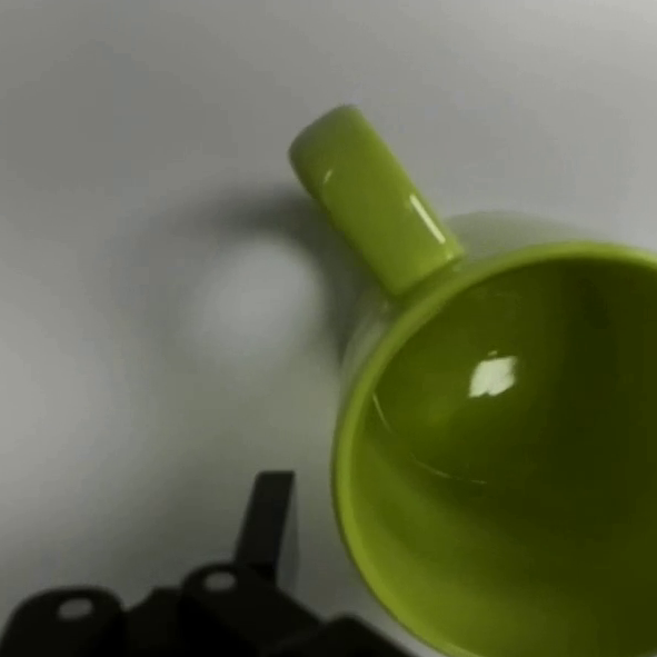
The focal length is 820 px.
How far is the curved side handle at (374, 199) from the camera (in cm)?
15.7
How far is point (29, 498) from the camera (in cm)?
25.3
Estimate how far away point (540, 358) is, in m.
0.227
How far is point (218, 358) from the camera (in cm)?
23.9
